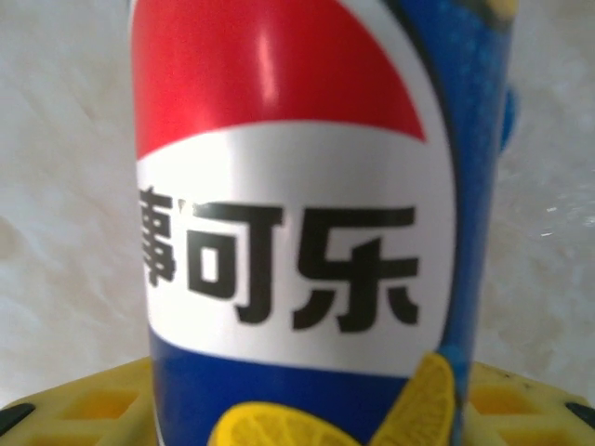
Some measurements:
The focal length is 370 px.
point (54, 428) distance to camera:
0.056 m.
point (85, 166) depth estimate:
0.181 m.
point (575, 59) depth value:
0.256 m.
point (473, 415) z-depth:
0.061 m.
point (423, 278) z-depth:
0.055 m.
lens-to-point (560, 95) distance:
0.250 m.
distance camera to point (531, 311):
0.227 m.
